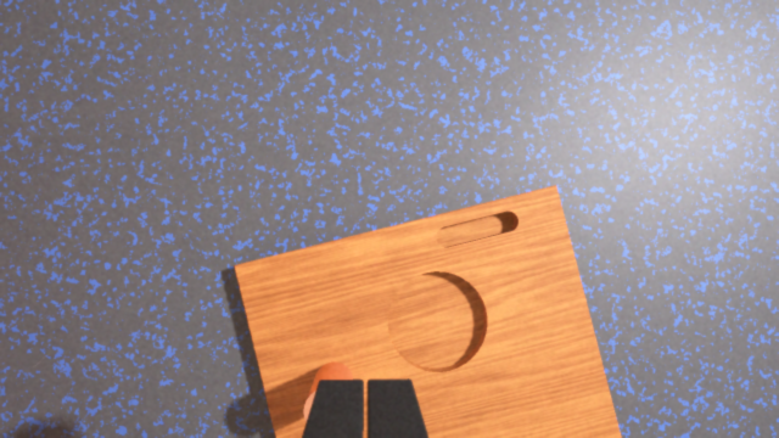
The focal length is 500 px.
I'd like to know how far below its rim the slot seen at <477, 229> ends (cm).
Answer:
0.8
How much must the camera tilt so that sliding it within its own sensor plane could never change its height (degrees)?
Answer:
3
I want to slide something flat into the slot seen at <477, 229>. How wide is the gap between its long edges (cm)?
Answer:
1.0
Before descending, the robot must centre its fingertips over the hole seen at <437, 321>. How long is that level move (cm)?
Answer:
3.6
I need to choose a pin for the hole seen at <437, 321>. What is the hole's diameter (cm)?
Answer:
4.9
